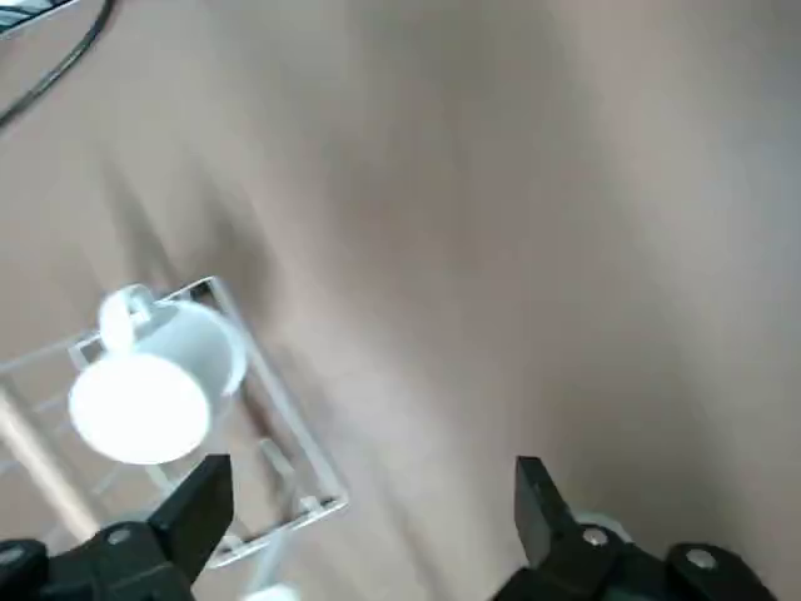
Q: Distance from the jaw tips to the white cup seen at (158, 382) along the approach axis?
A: about 8.9 centimetres
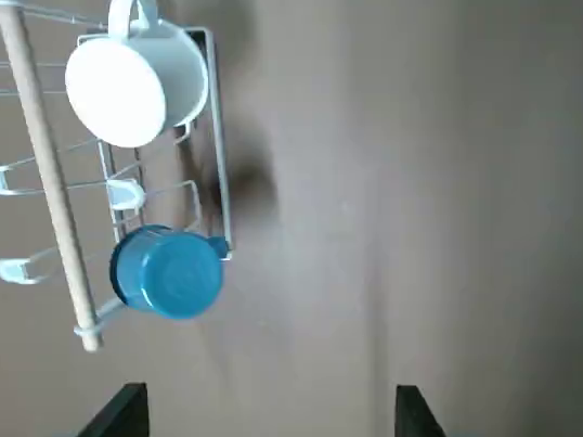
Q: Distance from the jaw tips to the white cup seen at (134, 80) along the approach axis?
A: about 11.2 centimetres
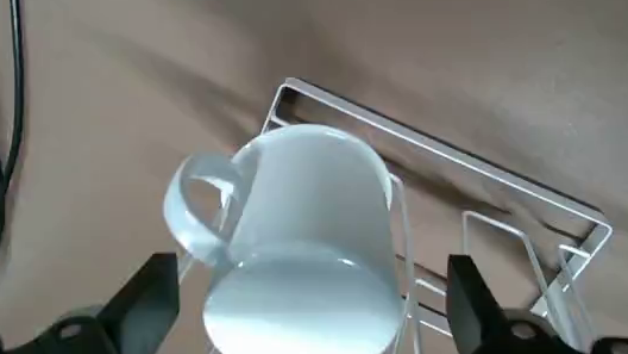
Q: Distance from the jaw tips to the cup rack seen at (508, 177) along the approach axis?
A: about 14.3 centimetres
